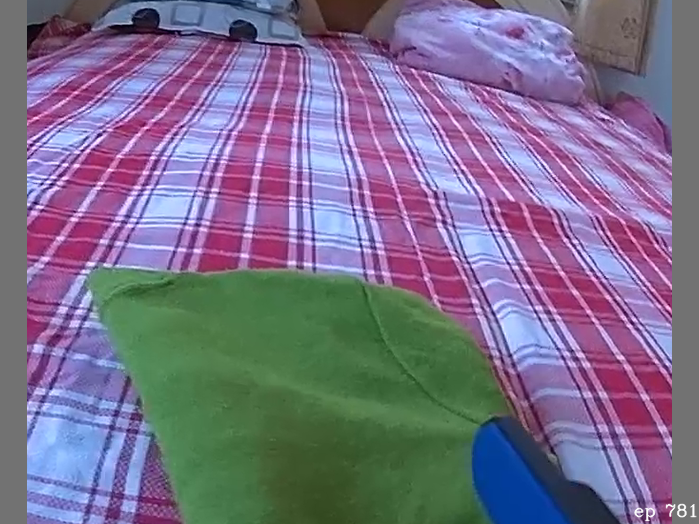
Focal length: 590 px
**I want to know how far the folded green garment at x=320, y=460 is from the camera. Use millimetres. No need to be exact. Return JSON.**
{"estimate_mm": 243}

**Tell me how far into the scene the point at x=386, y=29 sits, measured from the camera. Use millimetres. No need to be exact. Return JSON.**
{"estimate_mm": 1830}

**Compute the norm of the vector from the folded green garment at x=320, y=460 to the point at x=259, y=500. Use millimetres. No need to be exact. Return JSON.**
{"estimate_mm": 42}

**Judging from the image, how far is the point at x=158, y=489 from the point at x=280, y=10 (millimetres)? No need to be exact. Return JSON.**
{"estimate_mm": 1534}

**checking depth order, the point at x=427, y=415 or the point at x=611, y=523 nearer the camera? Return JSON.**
{"estimate": "point at x=611, y=523"}

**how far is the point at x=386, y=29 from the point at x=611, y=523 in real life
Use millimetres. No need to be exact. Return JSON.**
{"estimate_mm": 1931}

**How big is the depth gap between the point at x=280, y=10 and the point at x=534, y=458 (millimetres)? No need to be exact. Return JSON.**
{"estimate_mm": 1450}

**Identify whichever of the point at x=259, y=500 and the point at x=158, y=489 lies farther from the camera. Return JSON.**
{"estimate": "point at x=158, y=489"}

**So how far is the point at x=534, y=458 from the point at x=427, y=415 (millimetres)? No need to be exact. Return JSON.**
{"estimate_mm": 200}

